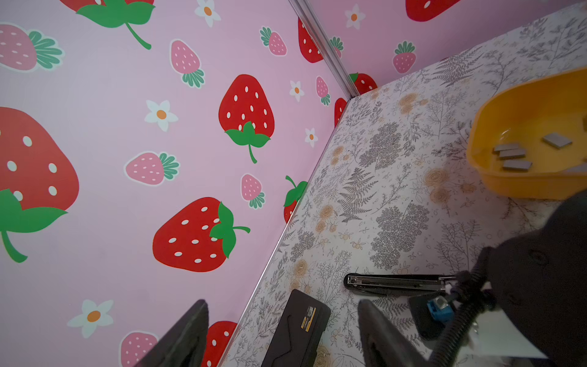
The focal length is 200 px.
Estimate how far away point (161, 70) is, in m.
0.453
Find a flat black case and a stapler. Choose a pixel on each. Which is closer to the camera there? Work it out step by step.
Flat black case: pixel (295, 330), depth ≈ 37.4 cm
Stapler: pixel (393, 281), depth ≈ 30.8 cm
Compare the depths: 30.8 < 37.4
Closer to the camera: stapler
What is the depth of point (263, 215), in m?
0.601
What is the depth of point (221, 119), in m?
0.531
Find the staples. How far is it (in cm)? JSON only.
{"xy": [512, 154], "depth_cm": 31.1}
